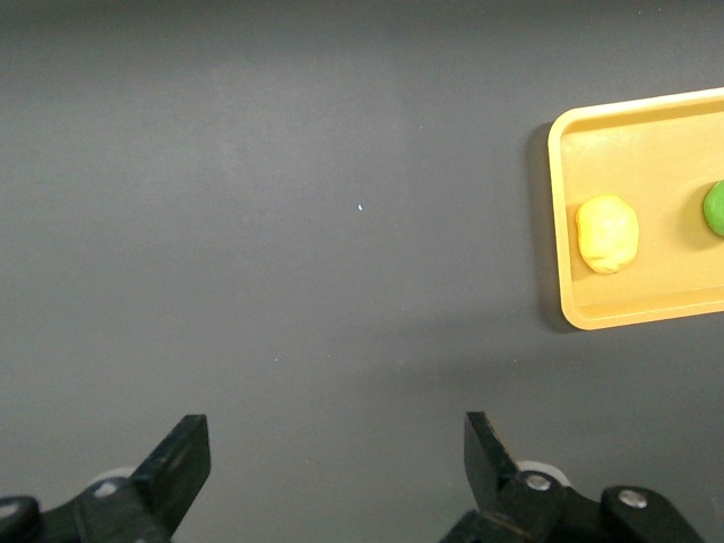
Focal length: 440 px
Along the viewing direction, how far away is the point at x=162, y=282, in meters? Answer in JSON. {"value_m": 0.548}
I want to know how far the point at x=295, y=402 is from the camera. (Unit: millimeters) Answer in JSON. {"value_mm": 571}
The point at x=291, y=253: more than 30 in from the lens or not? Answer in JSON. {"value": false}
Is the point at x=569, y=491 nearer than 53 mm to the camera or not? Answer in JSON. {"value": false}
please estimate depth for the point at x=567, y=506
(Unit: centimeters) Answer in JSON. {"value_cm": 10.0}
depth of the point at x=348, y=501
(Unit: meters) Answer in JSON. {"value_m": 0.590}
